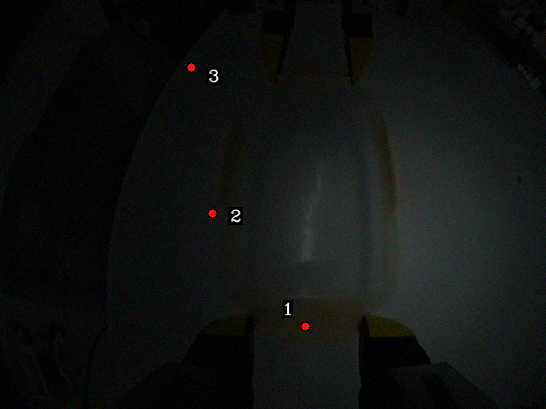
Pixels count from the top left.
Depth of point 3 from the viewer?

About 313 mm.

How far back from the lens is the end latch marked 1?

The end latch marked 1 sits about 110 mm away.

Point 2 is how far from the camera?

Roughly 213 mm.

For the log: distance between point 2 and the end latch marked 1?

That's roughly 144 mm.

